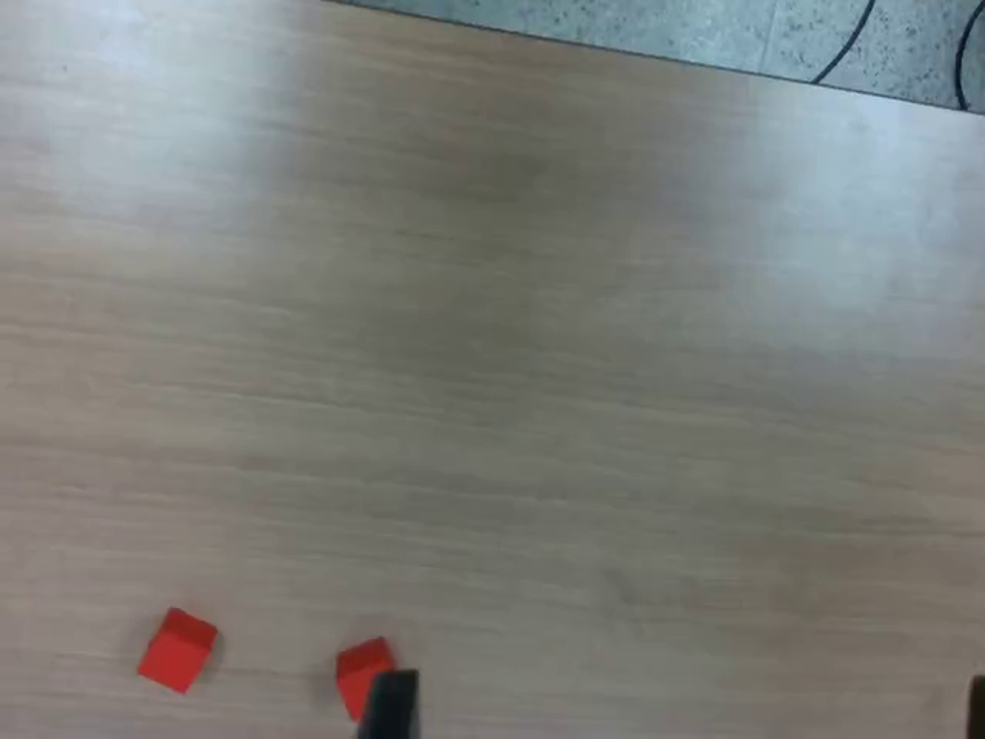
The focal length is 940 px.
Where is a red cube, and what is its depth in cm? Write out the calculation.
Location: (179, 650)
Endpoints: (155, 639), (203, 663)
Size in pixels = √((203 - 155)² + (663 - 639)²) = 54 px
True size ≈ 2.5 cm
Depth = focal length · true size / size in pixels = 940 · 2.5 / 54 = 43.5 cm
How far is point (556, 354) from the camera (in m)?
0.47
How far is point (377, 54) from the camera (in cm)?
43.2
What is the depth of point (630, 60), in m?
0.45
